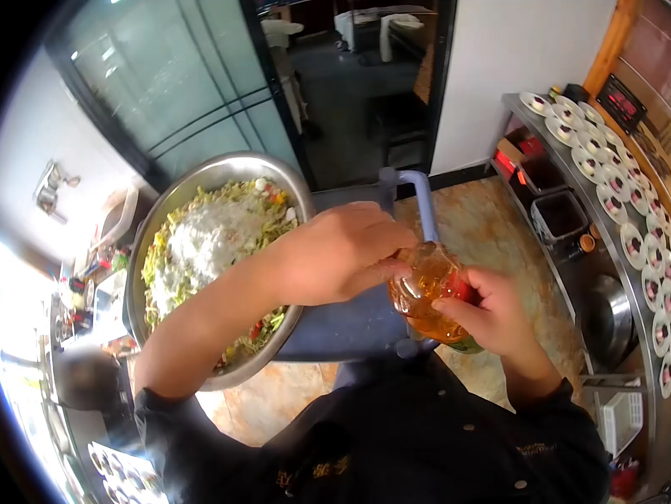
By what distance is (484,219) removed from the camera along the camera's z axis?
5.597ft

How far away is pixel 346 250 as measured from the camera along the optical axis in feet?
0.636

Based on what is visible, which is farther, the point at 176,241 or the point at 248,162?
the point at 248,162

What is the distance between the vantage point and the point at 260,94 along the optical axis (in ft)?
3.399

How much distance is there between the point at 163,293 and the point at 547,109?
197.3cm

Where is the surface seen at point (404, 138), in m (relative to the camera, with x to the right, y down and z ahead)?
(0.493, -0.856, 1.750)

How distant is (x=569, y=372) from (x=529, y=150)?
1689 millimetres

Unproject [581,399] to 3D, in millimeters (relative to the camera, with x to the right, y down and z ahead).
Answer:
(1744, 1108, 973)

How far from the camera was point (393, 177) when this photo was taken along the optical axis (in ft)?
2.191

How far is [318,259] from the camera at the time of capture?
200 mm

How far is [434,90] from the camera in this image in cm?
118.8

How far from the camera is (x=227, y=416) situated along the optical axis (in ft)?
4.778

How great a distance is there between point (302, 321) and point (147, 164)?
4.407 feet

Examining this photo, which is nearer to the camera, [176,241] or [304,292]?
[304,292]

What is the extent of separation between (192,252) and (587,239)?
2.007 m

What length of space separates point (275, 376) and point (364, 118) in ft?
6.936

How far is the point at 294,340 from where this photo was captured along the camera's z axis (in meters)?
0.636

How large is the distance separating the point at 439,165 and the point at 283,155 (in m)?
1.136

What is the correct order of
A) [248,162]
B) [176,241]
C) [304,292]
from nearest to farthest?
[304,292], [176,241], [248,162]

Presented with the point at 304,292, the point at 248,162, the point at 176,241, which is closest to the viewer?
the point at 304,292

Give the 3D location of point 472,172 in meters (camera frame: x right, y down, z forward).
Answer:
(1.129, -0.682, 1.876)

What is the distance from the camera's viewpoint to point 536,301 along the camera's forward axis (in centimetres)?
136.1

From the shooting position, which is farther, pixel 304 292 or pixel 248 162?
pixel 248 162
